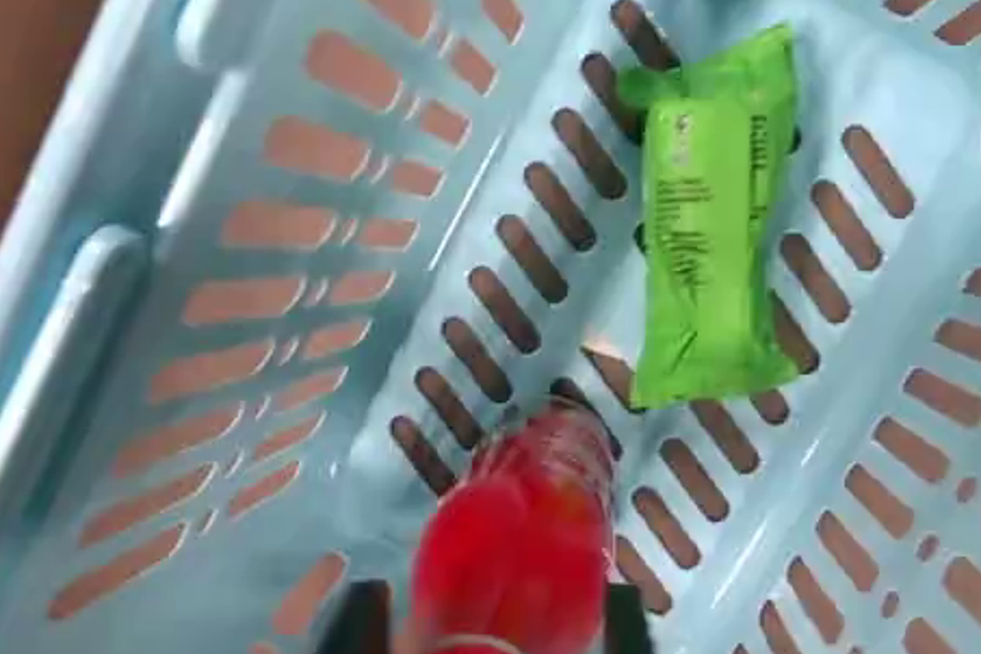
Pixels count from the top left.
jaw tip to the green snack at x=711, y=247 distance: 0.148m
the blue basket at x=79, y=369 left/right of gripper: left
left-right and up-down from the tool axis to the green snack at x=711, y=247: right: 0.061m and up: 0.066m
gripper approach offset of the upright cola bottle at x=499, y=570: 0.011m
